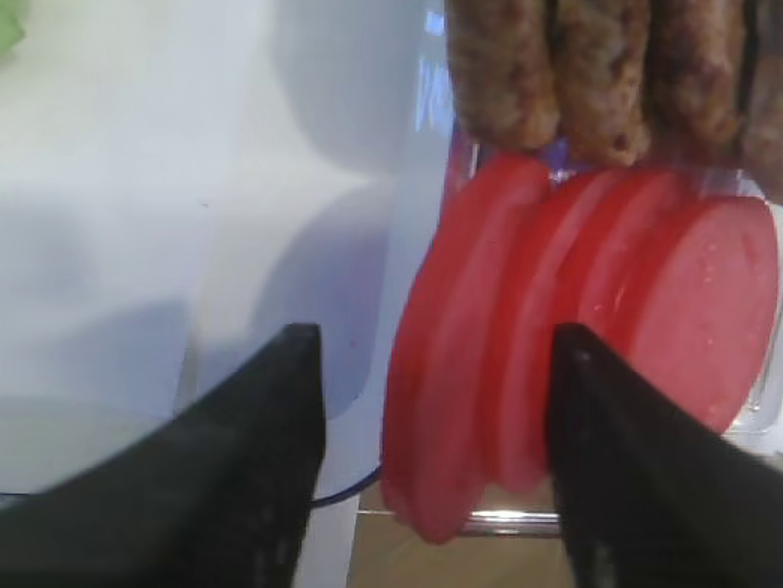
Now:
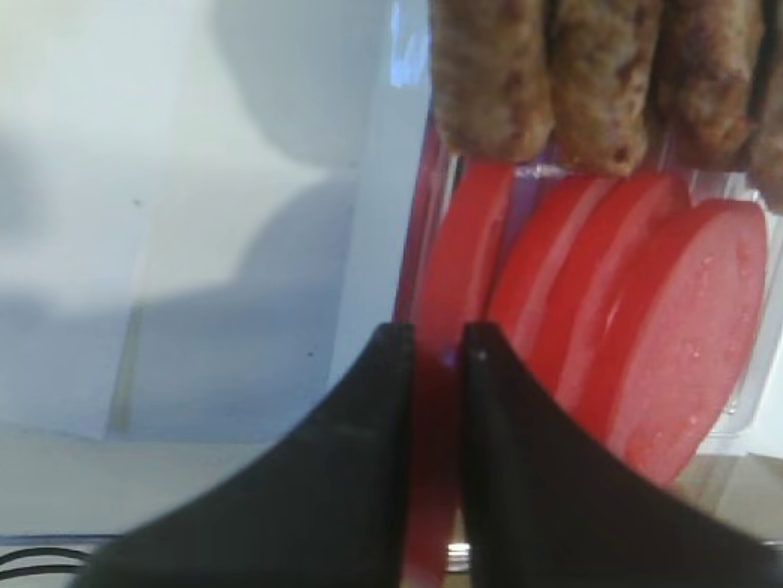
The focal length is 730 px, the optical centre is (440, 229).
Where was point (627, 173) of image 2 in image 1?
[629, 163]
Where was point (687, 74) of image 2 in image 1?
[676, 70]
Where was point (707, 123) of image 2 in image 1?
[698, 115]
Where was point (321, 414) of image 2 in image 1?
on the gripper
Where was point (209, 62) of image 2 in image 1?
[265, 81]
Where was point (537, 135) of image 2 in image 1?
[543, 124]
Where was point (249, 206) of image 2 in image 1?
[299, 208]
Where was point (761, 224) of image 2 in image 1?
[768, 220]
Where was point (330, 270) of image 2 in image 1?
[370, 266]
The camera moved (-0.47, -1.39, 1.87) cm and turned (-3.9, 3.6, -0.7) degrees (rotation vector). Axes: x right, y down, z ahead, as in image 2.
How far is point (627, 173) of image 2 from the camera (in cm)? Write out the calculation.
Match in image 1: (629, 163)
Lens distortion: small
With the camera's turn undone = (629, 163) rotated by (3.9, -3.6, 0.7) degrees = (583, 116)
Parallax in y = 116 - 173 = -57 px
Pixels from centre = 116 - 229 = -113 px
Depth = (focal length * move down - pixels from centre * move ahead) / parallax = (730 * (-1.39) - (-113) * 1.87) / (-57) = (-1014.7 - (-211.31)) / (-57) = -803.39 / (-57) = 14.1 cm
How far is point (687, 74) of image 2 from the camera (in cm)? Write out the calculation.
Match in image 1: (676, 70)
Lens distortion: small
With the camera's turn undone = (676, 70) rotated by (3.9, -3.6, 0.7) degrees = (632, 23)
Parallax in x = 632 - 687 = -55 px
Pixels from centre = 632 - 440 = 192 px
Depth = (focal length * move right - pixels from centre * move ahead) / parallax = (730 * (-0.47) - 192 * 1.87) / (-55) = (-343.1 - 359.04) / (-55) = -702.14 / (-55) = 12.8 cm
